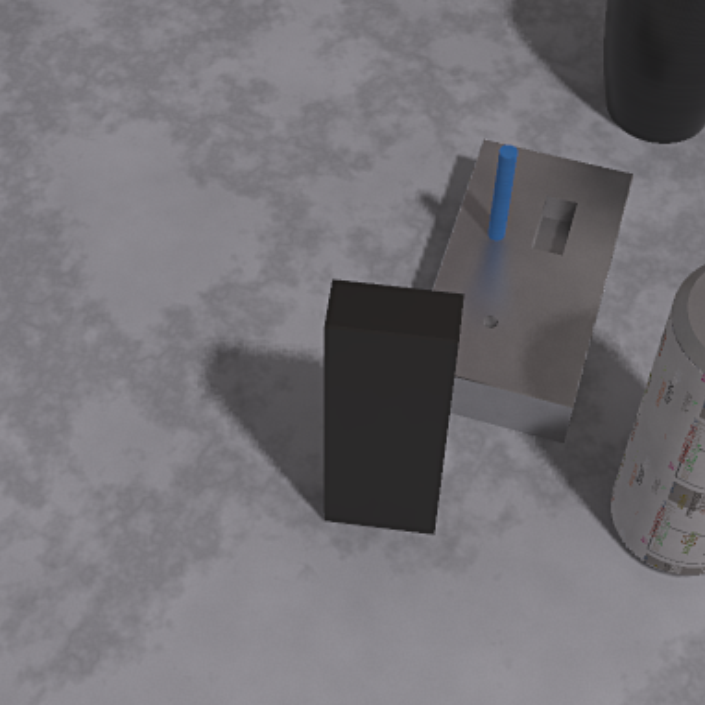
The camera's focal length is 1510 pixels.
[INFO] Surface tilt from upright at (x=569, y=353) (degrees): 90
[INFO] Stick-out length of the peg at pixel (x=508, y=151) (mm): 51
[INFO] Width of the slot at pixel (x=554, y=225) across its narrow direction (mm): 13
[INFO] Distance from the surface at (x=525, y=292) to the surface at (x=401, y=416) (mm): 121
